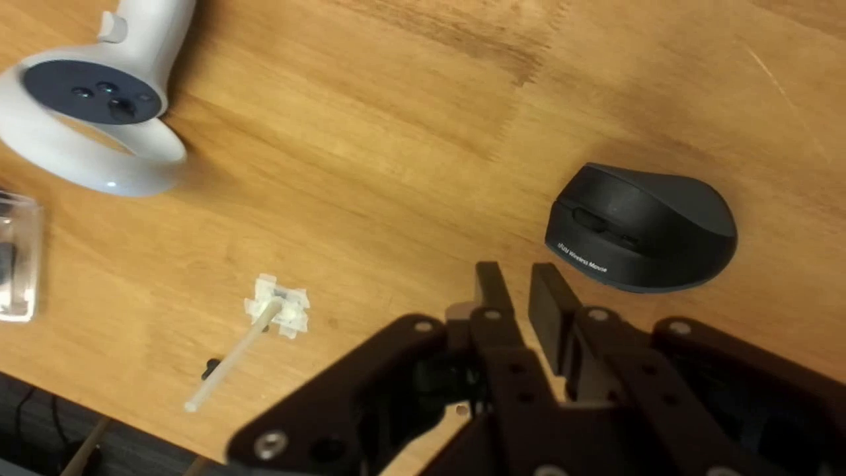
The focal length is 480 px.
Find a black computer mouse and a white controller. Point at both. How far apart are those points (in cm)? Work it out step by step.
Black computer mouse: at (651, 231), depth ≈ 25.4 cm
White controller: at (141, 66), depth ≈ 27.2 cm
Difference in the image plane ≈ 29.3 cm
Depth difference = 27.2 - 25.4 = 1.8 cm
Total distance = √(difference in the image plane² + depth difference²) = √(29.3² + 1.8²) = 29.4 cm
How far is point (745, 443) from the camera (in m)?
0.105
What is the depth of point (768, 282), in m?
0.294
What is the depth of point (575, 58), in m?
0.268
